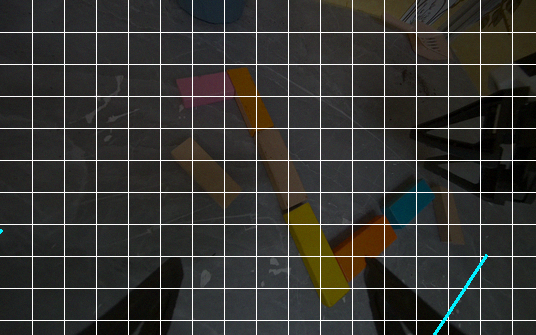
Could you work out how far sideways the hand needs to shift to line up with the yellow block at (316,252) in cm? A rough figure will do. 5 to the right
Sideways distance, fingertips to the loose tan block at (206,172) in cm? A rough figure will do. 6 to the left
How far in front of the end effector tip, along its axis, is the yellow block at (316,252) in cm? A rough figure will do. 7
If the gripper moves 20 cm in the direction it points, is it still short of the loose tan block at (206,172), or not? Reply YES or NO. NO
